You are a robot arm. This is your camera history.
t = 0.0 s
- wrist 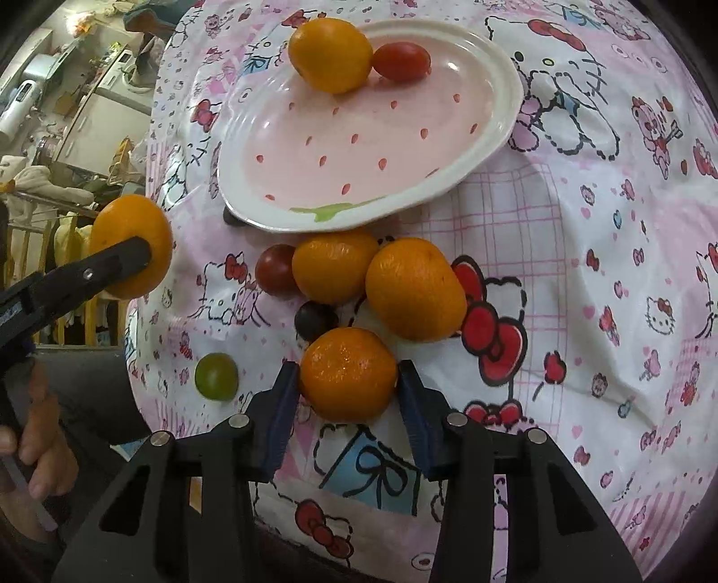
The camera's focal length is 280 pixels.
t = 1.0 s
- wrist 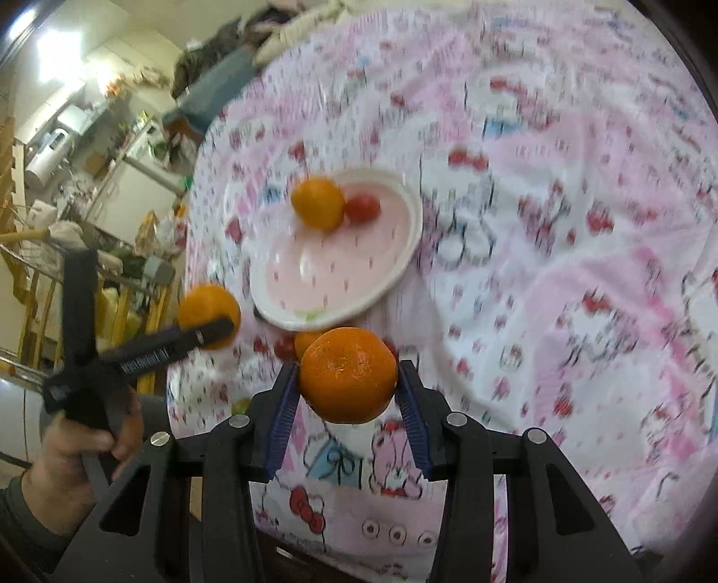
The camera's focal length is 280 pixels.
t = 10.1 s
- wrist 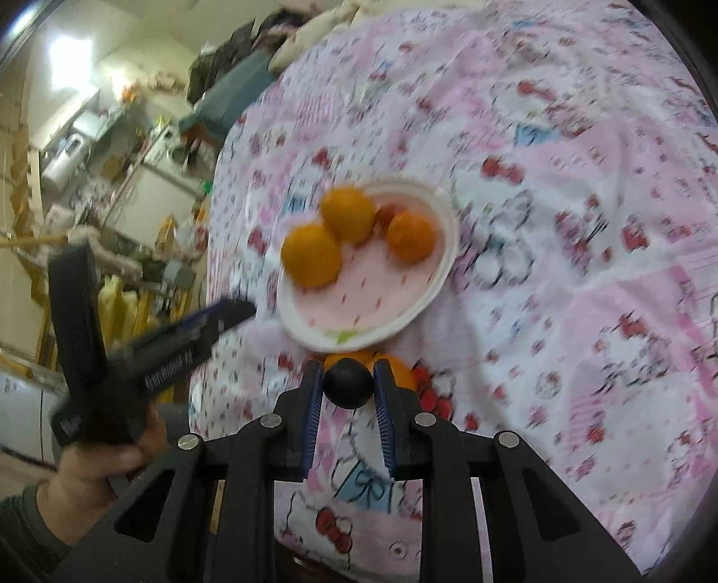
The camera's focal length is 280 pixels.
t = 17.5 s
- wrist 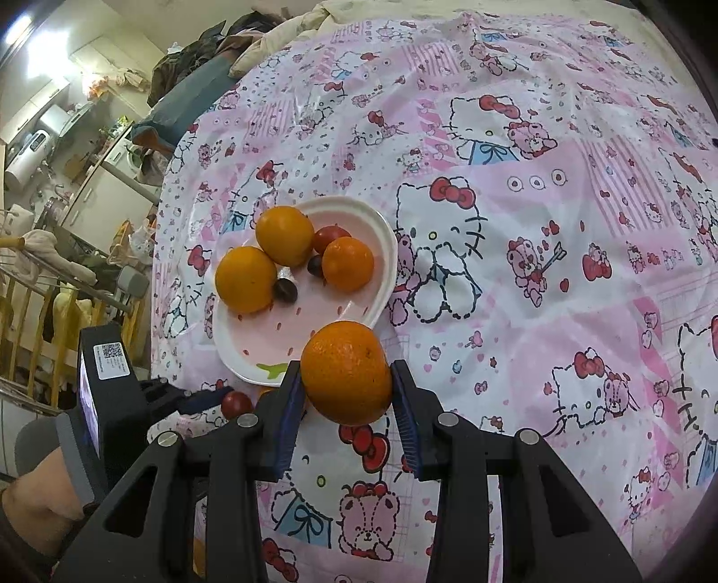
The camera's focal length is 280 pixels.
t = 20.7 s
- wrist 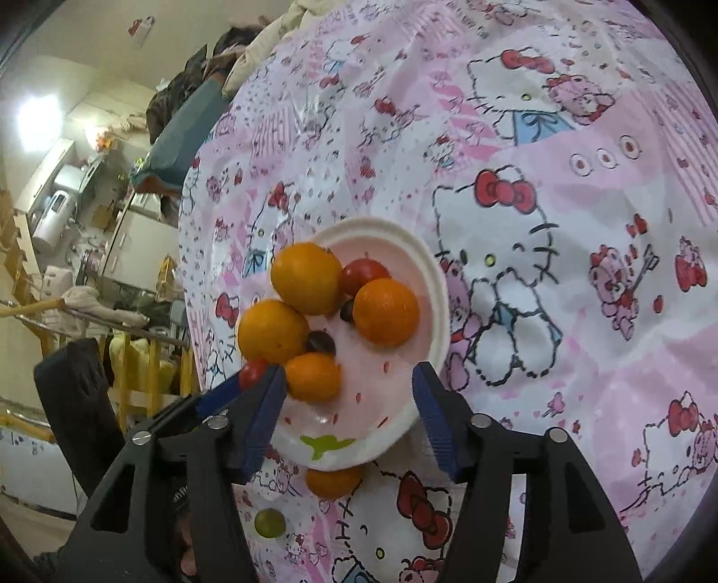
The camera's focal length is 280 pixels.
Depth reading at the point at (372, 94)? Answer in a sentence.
As far as I can tell, the point at (372, 94) is 258mm from the camera.

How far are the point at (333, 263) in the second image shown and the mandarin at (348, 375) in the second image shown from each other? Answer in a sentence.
Between the point at (333, 263) in the second image shown and the mandarin at (348, 375) in the second image shown, the distance is 197mm.

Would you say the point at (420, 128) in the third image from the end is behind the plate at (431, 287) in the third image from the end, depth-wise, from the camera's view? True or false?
true

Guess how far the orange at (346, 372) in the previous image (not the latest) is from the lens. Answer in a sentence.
The distance from the camera to the orange at (346, 372) in the previous image (not the latest) comes out to 96mm.

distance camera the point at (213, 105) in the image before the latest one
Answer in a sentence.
Measured from the camera, the point at (213, 105) in the image before the latest one is 434mm away.

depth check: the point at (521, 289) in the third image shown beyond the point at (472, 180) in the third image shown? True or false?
false

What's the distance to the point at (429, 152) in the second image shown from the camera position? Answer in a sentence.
As far as I can tell, the point at (429, 152) in the second image shown is 259mm from the camera.

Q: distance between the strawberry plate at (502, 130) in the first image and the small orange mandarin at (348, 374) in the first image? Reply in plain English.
Straight-line distance, the strawberry plate at (502, 130) in the first image to the small orange mandarin at (348, 374) in the first image: 120mm.

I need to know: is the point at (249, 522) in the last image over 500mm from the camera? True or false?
false

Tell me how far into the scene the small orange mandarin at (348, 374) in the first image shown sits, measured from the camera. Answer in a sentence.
From the lens, the small orange mandarin at (348, 374) in the first image shown is about 102mm away.

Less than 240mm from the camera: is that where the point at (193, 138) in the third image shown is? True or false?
false

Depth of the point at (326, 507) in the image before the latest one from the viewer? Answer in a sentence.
The distance between the lens and the point at (326, 507) in the image before the latest one is 163mm.

